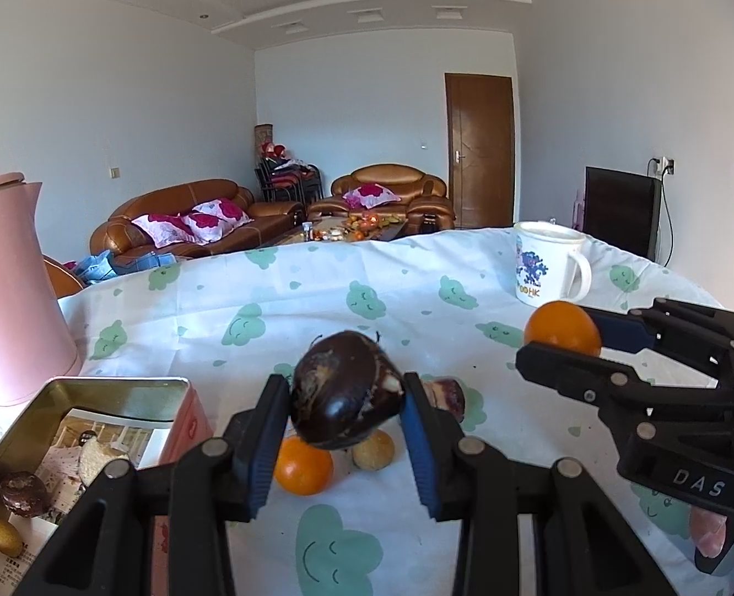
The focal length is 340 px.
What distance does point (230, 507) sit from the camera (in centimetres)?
6.2

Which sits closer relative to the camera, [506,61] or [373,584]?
[373,584]

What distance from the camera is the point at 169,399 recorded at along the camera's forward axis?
0.205m

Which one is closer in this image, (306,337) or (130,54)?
(306,337)

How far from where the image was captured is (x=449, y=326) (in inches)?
14.05

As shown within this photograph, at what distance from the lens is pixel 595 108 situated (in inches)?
73.65

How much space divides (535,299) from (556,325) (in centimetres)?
29.6

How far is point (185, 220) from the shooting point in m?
2.335

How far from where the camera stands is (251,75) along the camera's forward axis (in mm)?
3815

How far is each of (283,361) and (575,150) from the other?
3134 millimetres

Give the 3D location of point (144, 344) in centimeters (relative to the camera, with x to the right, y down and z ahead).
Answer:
(-25.1, 5.3, 32.0)

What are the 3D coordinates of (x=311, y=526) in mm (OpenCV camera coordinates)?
(-28, 125, 151)

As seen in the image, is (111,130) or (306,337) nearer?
(306,337)

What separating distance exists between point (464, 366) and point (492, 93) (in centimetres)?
449.0

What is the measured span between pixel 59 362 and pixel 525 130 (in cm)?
450.1

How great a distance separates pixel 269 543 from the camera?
139 millimetres

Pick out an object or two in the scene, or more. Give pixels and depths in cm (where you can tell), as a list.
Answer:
- open metal tin (31, 417)
- white mug (546, 263): 36.7 cm
- tablecloth (336, 565): 12.9 cm
- small yellow-brown fruit (4, 536)
- pale round fruit (373, 450): 18.4 cm
- dark purple-brown fruit (347, 397): 10.0 cm

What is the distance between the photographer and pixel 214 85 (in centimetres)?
312.6
